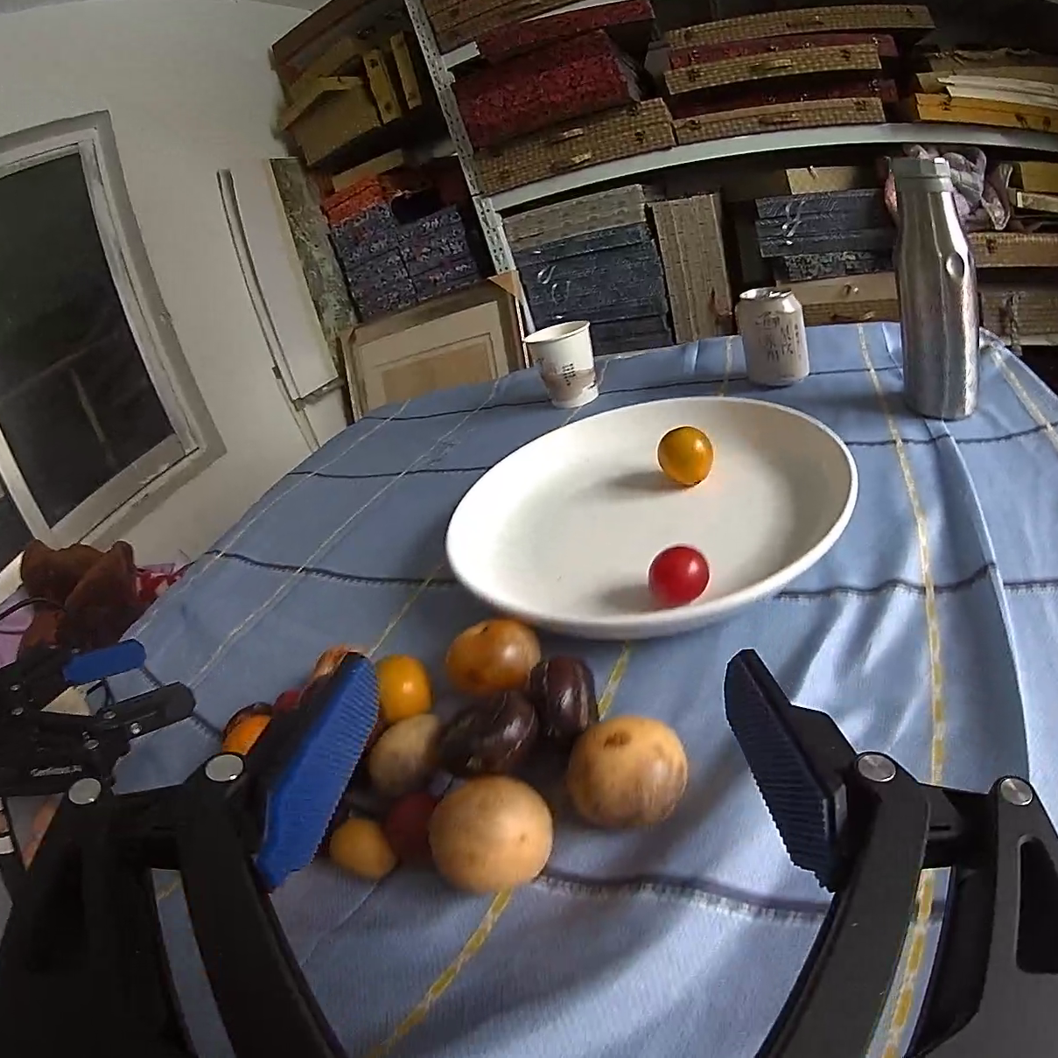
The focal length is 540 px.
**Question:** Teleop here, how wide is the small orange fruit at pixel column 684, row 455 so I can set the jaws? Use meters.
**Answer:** About 0.038 meters.

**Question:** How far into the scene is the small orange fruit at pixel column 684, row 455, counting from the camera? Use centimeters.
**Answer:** About 35.1 centimeters.

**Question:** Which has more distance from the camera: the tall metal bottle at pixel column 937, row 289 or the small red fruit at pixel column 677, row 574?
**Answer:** The tall metal bottle.

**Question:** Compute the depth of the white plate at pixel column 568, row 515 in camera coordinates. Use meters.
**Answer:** About 0.378 meters.

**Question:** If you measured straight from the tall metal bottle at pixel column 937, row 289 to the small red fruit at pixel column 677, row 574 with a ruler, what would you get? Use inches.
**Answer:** About 12.3 inches.

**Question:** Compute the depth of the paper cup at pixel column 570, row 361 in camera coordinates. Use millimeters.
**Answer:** About 562 millimeters.

